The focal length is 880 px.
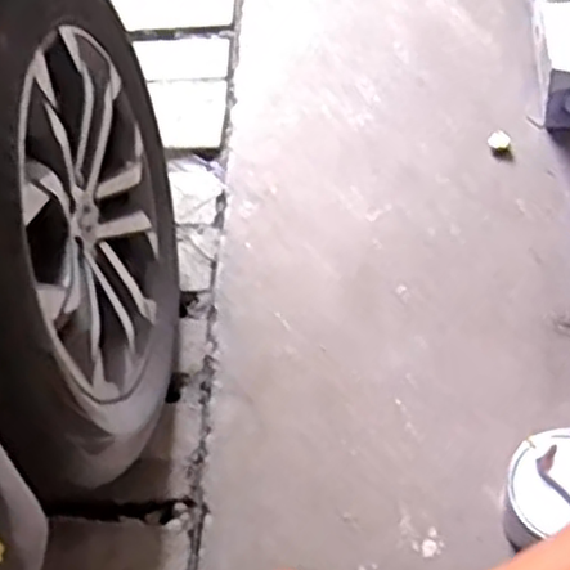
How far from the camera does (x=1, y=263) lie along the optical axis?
93.8 cm

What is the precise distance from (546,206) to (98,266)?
78.2 centimetres

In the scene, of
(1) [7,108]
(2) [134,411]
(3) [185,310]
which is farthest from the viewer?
(3) [185,310]

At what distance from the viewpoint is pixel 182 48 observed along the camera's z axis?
1859 millimetres

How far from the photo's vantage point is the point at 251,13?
1872 millimetres

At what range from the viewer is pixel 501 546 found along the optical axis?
128.5 centimetres

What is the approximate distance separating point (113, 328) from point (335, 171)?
554mm

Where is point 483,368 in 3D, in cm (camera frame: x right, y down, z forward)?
(33.1, 14.0, 143.7)

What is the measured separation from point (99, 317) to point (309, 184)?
0.542 metres

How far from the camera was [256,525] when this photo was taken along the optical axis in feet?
4.481

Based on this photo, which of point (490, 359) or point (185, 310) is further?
point (185, 310)

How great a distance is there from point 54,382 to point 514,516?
2.063 ft

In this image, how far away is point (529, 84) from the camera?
1.631 meters

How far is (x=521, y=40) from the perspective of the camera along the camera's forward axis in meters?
1.652

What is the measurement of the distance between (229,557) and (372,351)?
15.64 inches

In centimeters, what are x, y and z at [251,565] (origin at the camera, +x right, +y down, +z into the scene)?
(-4.8, 42.6, 134.1)

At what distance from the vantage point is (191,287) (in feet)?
5.282

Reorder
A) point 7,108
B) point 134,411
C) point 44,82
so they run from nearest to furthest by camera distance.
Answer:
point 7,108
point 44,82
point 134,411

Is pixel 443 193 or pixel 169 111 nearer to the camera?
pixel 443 193

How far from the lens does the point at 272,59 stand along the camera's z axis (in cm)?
180.6

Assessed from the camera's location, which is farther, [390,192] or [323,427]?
[390,192]

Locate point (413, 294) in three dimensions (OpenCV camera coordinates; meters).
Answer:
(0.224, 0.016, 1.508)

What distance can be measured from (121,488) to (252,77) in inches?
32.90
